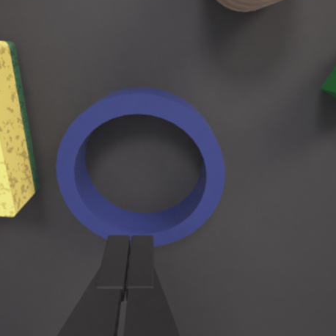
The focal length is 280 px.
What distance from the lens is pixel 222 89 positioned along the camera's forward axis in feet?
0.540

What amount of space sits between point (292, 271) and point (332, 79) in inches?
5.59

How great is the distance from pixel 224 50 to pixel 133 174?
9.3 cm

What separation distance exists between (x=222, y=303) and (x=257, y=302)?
0.028m

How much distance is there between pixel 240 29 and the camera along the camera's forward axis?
15.2cm

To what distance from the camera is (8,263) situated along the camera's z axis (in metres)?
0.217

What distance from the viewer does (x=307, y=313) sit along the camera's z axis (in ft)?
0.778

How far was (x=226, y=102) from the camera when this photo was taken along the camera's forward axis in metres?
0.168

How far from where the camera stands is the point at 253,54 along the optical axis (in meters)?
0.157

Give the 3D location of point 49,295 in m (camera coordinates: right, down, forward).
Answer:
(-0.099, 0.107, 0.230)

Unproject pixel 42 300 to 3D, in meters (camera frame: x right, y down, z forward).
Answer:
(-0.106, 0.112, 0.232)

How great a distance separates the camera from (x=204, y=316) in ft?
0.784

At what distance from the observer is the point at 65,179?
16.1 cm

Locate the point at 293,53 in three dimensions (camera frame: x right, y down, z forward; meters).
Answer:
(0.068, -0.062, 0.157)

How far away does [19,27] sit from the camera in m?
0.151
